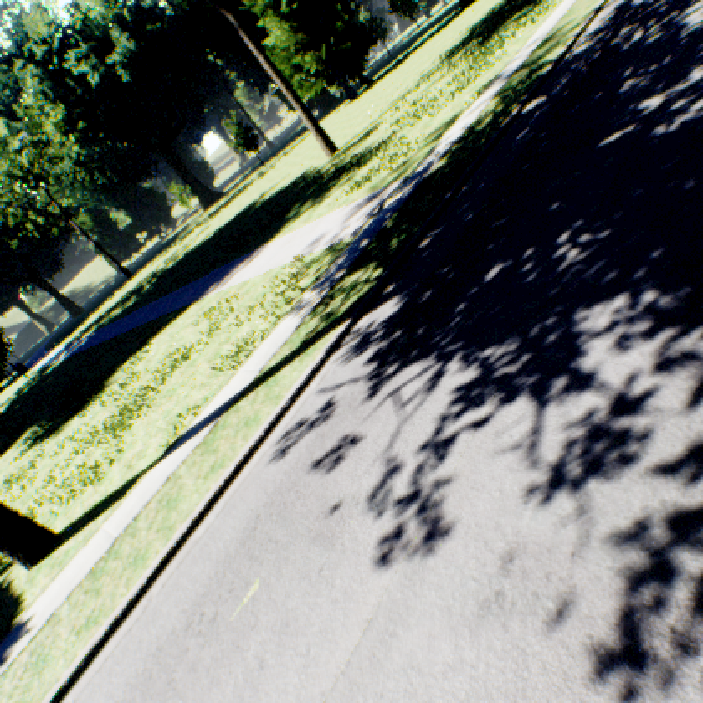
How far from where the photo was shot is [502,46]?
23.3 metres

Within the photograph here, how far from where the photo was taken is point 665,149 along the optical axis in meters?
7.37

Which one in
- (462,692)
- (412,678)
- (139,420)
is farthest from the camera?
(139,420)

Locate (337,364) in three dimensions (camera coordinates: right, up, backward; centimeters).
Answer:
(-19, -25, -934)

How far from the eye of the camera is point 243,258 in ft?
81.9

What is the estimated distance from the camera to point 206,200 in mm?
80178

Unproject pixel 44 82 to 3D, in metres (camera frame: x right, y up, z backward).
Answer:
(-32.77, 28.88, -65.57)

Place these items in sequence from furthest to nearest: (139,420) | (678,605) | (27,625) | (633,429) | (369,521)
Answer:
(139,420), (27,625), (369,521), (633,429), (678,605)

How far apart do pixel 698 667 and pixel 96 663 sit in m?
7.24

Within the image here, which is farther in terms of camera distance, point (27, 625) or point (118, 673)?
point (27, 625)

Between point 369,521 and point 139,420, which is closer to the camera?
point 369,521

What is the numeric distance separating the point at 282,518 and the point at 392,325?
372cm

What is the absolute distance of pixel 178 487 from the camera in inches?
374

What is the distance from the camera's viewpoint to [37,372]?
51574mm

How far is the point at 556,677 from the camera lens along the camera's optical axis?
3163 mm

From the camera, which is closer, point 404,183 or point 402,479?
point 402,479

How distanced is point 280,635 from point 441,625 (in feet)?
6.28

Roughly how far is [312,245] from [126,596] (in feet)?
40.5

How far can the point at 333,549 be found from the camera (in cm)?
563

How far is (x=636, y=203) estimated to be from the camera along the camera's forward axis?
22.3ft

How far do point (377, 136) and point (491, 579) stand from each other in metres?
26.2

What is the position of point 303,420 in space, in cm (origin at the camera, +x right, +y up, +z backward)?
(-70, -112, -852)

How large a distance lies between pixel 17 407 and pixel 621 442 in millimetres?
42710
